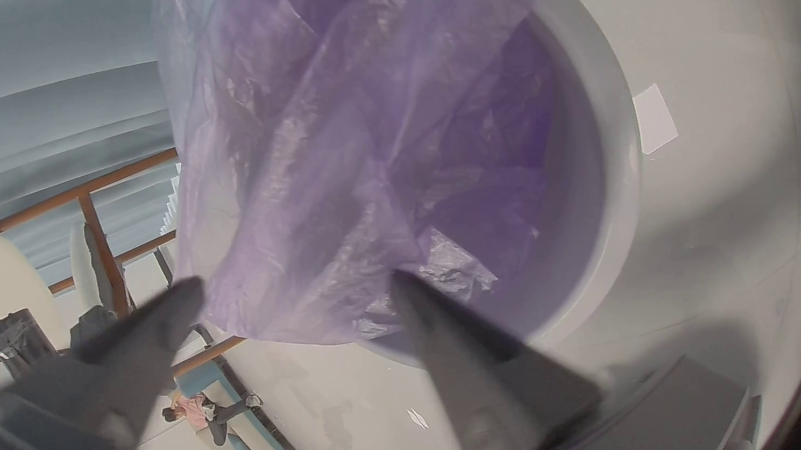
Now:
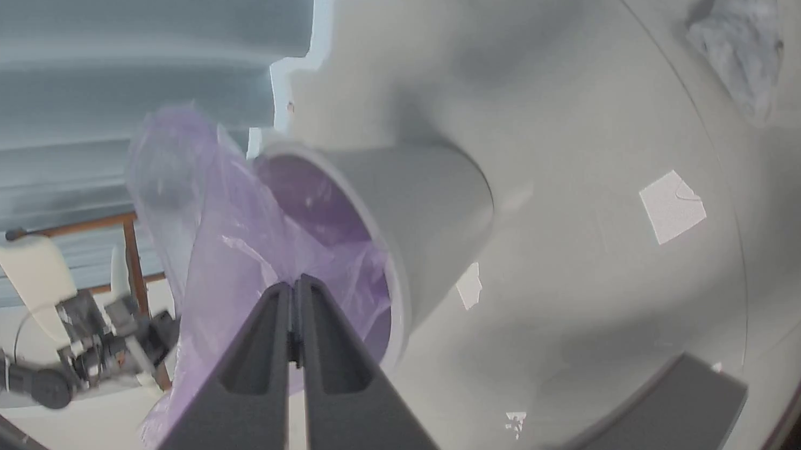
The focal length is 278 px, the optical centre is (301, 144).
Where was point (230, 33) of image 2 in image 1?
out of view
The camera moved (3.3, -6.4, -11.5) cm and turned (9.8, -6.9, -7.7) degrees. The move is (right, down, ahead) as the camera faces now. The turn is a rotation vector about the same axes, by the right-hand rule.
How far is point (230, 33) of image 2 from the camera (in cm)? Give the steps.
Same point in image 1: out of view, so can't triangulate
Depth by eye ≈ 44.1 cm
